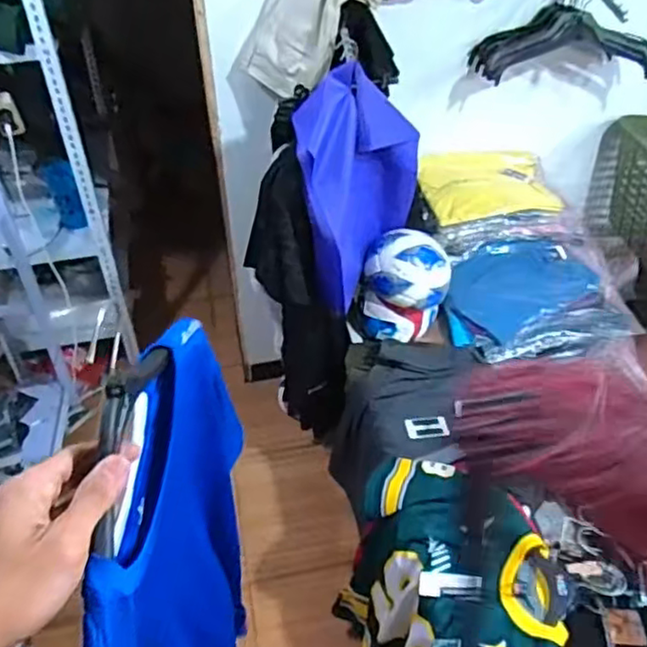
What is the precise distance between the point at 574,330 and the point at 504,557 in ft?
2.10

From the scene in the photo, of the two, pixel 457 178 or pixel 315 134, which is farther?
pixel 457 178

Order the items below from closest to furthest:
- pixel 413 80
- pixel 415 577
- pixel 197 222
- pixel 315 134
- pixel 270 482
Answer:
pixel 415 577 < pixel 315 134 < pixel 413 80 < pixel 270 482 < pixel 197 222

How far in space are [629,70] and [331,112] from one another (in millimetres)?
910

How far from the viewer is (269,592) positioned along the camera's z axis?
1643 mm

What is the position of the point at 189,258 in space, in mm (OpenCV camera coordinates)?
(-548, -266, 2695)

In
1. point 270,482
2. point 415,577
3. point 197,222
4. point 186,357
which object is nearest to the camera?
point 186,357

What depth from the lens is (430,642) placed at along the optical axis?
3.587 ft

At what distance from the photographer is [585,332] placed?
153.5cm

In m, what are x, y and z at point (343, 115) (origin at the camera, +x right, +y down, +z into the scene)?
(0.039, -0.407, 1.290)

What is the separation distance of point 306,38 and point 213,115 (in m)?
0.35

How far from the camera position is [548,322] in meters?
1.56

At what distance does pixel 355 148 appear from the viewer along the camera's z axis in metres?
1.33

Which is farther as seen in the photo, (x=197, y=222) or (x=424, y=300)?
(x=197, y=222)

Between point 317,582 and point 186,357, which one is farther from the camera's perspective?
point 317,582

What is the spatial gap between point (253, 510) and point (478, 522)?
80.0 centimetres

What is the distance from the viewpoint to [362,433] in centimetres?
150.3

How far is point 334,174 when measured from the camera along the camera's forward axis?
52.19 inches

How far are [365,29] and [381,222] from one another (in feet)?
1.37

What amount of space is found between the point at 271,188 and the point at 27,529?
3.429ft

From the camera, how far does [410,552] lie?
1.20 meters

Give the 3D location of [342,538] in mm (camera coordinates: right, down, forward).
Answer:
(51, 570, 1743)

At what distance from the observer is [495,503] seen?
1192 millimetres
